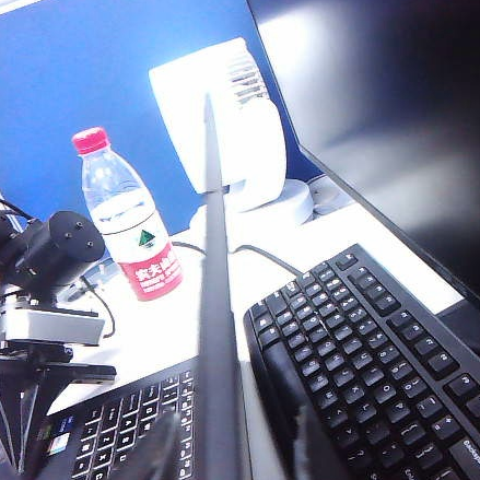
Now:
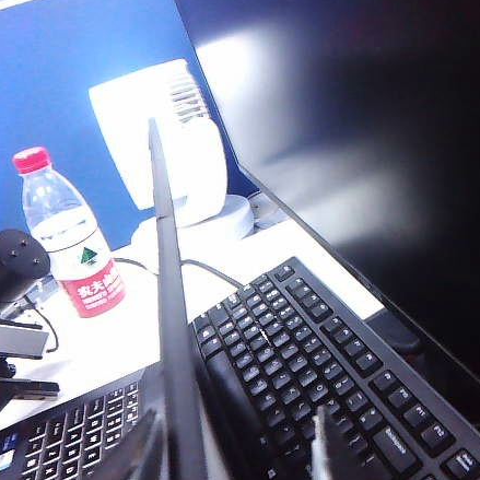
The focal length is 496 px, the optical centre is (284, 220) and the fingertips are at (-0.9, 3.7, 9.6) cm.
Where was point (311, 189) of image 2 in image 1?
[378, 172]
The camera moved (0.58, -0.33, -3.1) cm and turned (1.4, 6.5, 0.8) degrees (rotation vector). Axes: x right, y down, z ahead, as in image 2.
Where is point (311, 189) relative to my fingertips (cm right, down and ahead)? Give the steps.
Match in image 1: (378, 172)
Lens distortion: small
Corrected for the turn = (378, 172) rotated by (-1.4, -6.5, -0.8) degrees = (320, 184)
Disparity in x = 320 − 311 = 9 px, too small to triangulate
Depth ≈ 33.4 cm
Right of the camera = (x − centre x) × depth ÷ focal length = (311 − 284) × 33.4 ÷ 496 = 1.8 cm
Down from the camera = (y − centre y) × depth ÷ focal length = (189 − 220) × 33.4 ÷ 496 = -2.1 cm
Offset = (right, down, depth) − fingertips = (1.8, -2.1, 33.4) − (-0.9, 3.7, 9.6) = (2.7, -5.8, 23.8) cm
Would closing now pinch that exact spot? no
